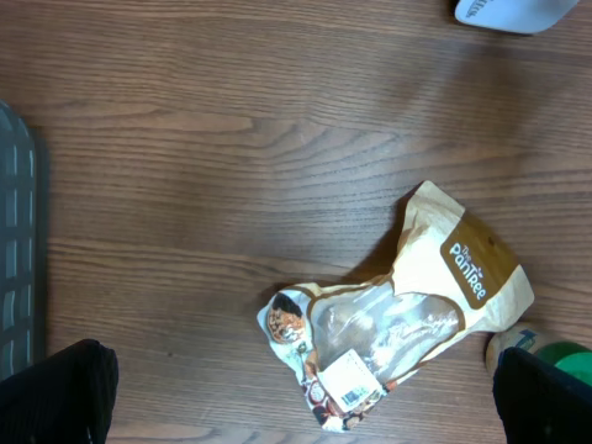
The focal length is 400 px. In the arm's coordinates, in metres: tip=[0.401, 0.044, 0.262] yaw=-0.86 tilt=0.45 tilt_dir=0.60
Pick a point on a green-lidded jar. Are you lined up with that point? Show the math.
Green-lidded jar: pixel (581, 363)
Going straight down, the gripper lands at: (284, 257)
Error right in the image ≈ 0.220 m
Error up in the image ≈ -0.069 m
Image right, in the arm's axes = (cos(yaw), sin(yaw)) = (cos(-0.86), sin(-0.86)) = (0.652, -0.758)
Image up, in the arm's axes = (-sin(yaw), cos(yaw)) = (0.758, 0.652)
Move = error right × image right + error up × image up = 0.220 × (0.652, -0.758) + (-0.069) × (0.758, 0.652) = (0.091, -0.212) m
Target = tip + move = (0.401, 0.044) + (0.091, -0.212) = (0.492, -0.168) m
Distance to move = √(0.091² + (-0.212)²) = 0.231 m
Lined up (within 0.02 m)? 0.231 ≥ 0.02, so no
